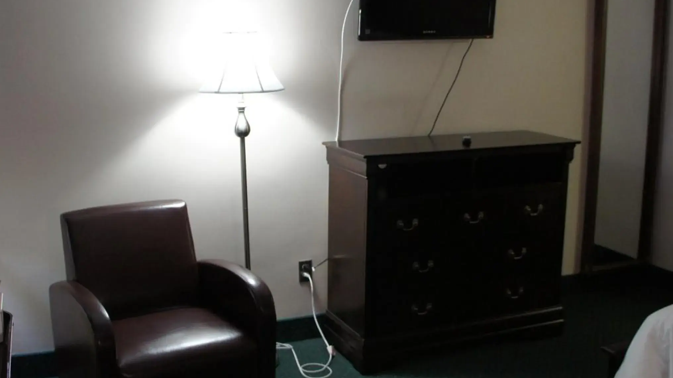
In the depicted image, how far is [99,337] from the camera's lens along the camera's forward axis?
2.15 meters

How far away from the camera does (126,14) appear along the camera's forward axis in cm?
282

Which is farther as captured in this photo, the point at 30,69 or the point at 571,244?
the point at 571,244

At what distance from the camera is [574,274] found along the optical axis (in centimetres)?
404

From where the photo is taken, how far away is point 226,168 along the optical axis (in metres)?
3.10

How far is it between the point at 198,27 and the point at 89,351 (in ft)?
4.66

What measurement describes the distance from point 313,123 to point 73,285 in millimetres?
1326

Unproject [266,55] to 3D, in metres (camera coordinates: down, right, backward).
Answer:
(-0.60, -0.31, -3.08)

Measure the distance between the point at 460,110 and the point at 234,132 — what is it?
1.19 m

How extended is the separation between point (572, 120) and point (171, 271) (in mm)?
2346

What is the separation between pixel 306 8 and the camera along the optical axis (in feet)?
10.2

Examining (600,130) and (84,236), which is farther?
(600,130)

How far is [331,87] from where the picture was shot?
3245mm

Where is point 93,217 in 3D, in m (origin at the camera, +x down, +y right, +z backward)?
(0.11, -0.93, -2.63)

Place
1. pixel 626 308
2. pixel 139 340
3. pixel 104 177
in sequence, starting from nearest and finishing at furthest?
pixel 139 340 → pixel 104 177 → pixel 626 308

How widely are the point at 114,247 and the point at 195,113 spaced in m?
0.70

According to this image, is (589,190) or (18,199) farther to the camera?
(589,190)

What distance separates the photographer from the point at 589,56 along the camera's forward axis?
3819 mm

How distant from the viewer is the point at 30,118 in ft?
9.01

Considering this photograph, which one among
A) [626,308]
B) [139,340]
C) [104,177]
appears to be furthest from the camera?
[626,308]

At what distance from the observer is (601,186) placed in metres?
3.97

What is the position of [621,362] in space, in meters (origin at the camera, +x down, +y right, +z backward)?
(0.55, 0.91, -2.30)

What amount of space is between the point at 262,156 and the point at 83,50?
895mm
